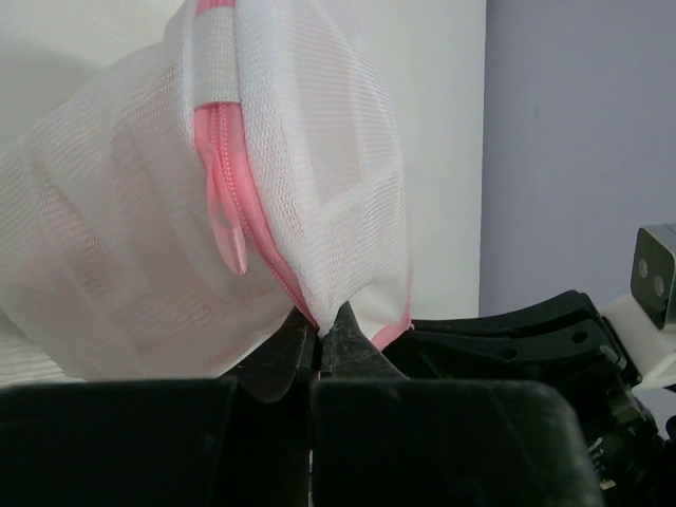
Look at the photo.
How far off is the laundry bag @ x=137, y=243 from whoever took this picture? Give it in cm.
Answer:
Along the camera's viewing axis, the laundry bag @ x=137, y=243 is 13 centimeters out.
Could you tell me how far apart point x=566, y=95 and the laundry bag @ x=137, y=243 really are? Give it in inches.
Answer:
From point x=566, y=95 to the laundry bag @ x=137, y=243 it is 29 inches.
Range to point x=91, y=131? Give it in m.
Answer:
The z-distance from the camera to point x=91, y=131 is 0.12 meters.
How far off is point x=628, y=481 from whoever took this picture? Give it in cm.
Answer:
The distance between the lens and point x=628, y=481 is 20 centimeters.
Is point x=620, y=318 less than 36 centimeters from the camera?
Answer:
Yes.
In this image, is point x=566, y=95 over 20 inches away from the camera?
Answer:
Yes.
